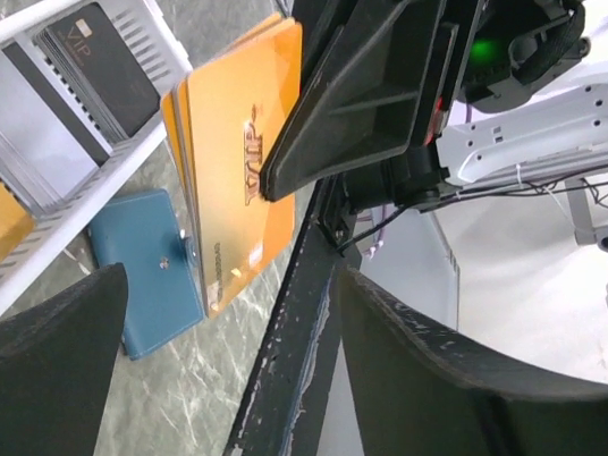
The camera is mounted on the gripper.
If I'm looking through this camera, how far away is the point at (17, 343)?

Around 82 mm.

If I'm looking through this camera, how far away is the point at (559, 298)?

Around 1424 mm.

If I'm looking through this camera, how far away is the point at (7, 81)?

Around 255 mm.

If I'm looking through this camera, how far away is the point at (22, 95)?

Around 262 mm.

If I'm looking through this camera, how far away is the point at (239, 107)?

Around 134 mm.

